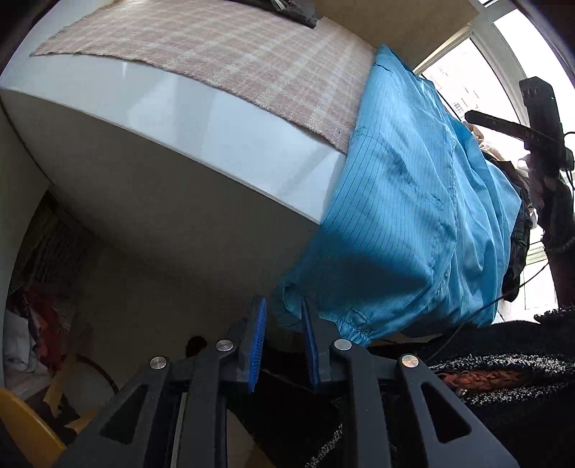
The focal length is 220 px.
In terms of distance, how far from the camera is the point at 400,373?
64 millimetres

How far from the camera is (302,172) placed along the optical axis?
0.162m

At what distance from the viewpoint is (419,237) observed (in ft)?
0.657

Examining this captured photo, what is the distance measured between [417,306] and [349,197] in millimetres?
149

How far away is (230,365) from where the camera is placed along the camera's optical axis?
75 mm

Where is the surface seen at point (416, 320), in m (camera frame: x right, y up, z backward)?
(0.154, -0.089, -0.215)

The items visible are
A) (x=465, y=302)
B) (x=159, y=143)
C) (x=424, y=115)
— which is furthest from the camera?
(x=424, y=115)

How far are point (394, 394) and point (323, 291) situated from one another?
132 millimetres

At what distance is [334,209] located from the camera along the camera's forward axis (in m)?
0.159

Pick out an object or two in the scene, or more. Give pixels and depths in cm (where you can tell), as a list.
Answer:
- white table [187, 118]: 13.6 cm
- window [464, 86]

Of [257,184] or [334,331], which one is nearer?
[334,331]

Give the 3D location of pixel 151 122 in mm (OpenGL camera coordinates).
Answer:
(-98, 90, -124)

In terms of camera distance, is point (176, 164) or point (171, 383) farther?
point (176, 164)

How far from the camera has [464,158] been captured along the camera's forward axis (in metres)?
0.420

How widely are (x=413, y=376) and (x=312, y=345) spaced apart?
4.4 centimetres

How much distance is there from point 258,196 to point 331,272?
8.8cm

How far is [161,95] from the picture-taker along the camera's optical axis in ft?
0.430

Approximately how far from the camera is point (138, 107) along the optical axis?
0.398 feet
